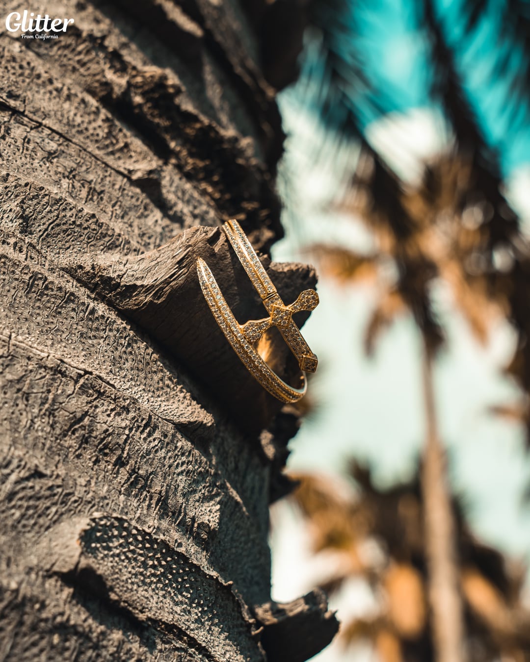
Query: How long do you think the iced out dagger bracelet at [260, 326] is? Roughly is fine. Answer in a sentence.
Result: The span of the iced out dagger bracelet at [260, 326] along its longest direction is 0.07m.
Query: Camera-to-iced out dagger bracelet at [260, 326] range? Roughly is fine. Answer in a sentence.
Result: Measured from the camera, the iced out dagger bracelet at [260, 326] is 0.36m away.
